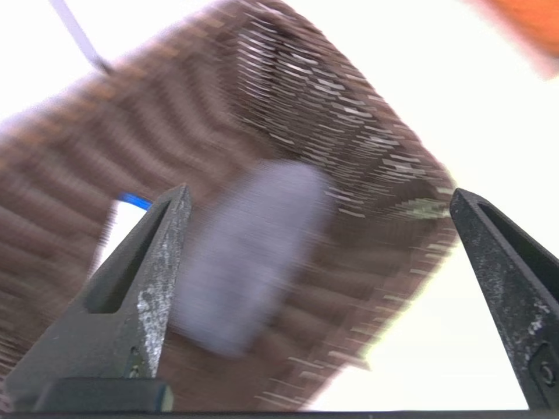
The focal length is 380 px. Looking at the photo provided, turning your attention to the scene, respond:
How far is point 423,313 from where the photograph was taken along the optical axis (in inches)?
11.28

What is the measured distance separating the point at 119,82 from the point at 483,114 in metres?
0.31

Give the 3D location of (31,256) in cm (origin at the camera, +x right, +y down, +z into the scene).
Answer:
(-16.4, 3.1, 25.1)

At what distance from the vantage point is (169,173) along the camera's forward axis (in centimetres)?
28.1

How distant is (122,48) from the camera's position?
19.7 centimetres

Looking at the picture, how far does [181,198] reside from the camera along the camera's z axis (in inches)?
4.38

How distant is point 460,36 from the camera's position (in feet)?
1.20

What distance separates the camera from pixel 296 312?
230 millimetres

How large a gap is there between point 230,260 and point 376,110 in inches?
5.48

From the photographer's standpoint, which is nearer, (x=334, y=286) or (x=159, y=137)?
(x=334, y=286)

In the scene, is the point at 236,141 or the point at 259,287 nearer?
the point at 259,287

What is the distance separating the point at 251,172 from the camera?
0.959ft

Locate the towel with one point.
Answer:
(251, 249)

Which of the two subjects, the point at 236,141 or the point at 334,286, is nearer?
the point at 334,286

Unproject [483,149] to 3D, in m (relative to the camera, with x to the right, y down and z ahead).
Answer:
(0.182, -0.053, 0.329)

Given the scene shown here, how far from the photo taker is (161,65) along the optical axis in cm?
21.0

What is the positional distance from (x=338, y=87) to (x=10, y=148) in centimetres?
18.0

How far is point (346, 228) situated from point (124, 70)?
0.584 ft
